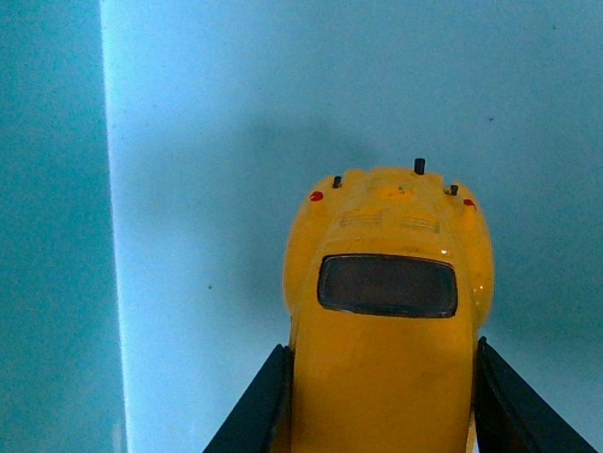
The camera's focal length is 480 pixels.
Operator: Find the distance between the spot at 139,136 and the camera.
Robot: 149 mm
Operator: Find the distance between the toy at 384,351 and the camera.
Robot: 80 mm
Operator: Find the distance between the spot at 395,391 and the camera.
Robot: 79 mm
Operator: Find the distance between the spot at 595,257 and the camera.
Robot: 122 mm
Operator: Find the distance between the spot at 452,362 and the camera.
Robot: 80 mm
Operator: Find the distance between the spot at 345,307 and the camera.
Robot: 83 mm
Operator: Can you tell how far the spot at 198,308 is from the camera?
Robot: 145 mm
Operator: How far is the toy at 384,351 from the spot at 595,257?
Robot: 77 mm
